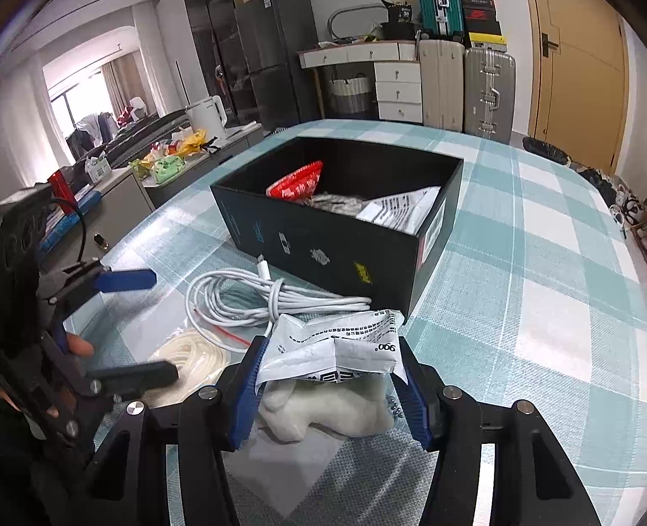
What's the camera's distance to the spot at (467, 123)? 1.412 metres
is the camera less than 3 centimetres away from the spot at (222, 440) no
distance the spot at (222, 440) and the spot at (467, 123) 1.976 metres
